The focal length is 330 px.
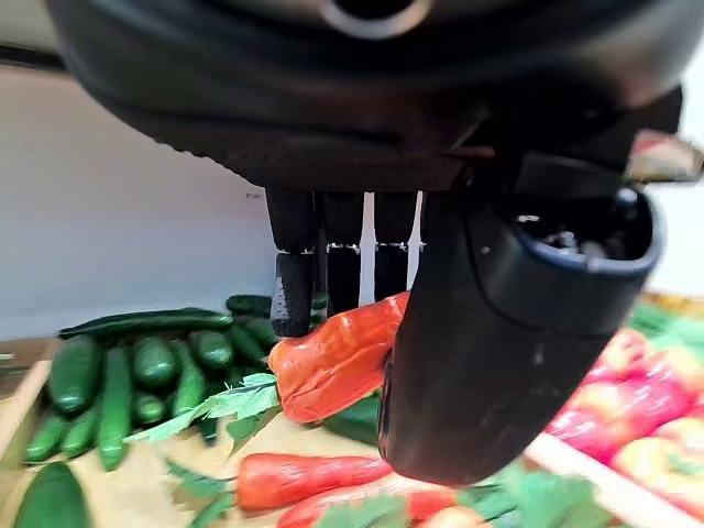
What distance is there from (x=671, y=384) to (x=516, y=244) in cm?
42.4

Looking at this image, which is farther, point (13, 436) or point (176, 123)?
point (13, 436)

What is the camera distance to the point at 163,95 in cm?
5.2

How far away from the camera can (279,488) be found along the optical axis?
273mm

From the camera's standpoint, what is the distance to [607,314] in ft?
0.204

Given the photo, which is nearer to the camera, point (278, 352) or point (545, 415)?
point (545, 415)

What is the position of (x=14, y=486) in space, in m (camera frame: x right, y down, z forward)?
(-0.270, 0.159, 0.244)

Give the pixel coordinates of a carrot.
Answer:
[336,356]

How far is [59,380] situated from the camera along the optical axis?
14.31 inches

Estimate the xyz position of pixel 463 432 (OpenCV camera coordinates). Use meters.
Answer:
(0.021, 0.035, 0.076)

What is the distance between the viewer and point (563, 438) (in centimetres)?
27.5

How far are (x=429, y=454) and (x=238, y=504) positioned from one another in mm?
260

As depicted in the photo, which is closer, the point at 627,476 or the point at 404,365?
the point at 404,365

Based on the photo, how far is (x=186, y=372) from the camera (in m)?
0.396

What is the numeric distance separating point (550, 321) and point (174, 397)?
0.428 metres

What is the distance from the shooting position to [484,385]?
2.71 inches

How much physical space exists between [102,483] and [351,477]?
204 millimetres

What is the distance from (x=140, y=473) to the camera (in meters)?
0.288
